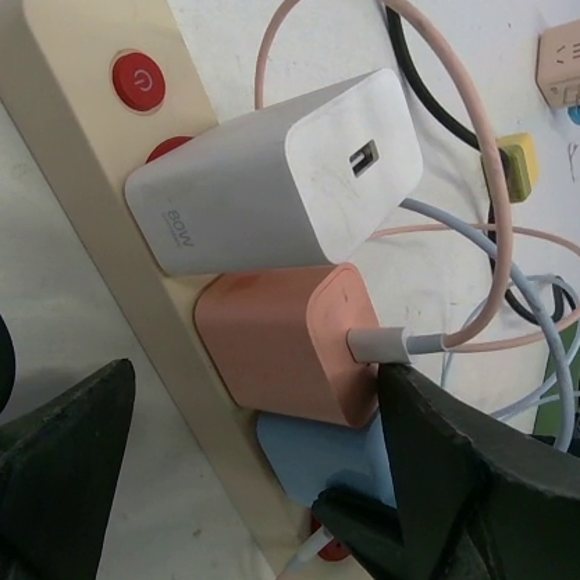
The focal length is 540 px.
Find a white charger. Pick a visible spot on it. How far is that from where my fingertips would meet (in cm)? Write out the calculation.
Where the fingertips would meet: pixel (256, 367), depth ~ 14.8 cm
White charger: pixel (288, 185), depth ~ 10.6 cm
Ahead = object depth - fingertip depth = 10.6 - 14.8 = -4.2 cm
Right of the fingertips ~ 0.8 cm
Down from the fingertips ~ -4.2 cm
Distance = sqrt(ahead**2 + right**2 + down**2) = sqrt((-4.2)**2 + 0.8**2 + (-4.2)**2) = 6.0 cm
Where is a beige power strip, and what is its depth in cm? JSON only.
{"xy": [50, 43], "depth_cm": 12.8}
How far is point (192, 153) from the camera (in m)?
0.13
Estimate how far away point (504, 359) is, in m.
0.42
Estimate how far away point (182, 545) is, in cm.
18.9
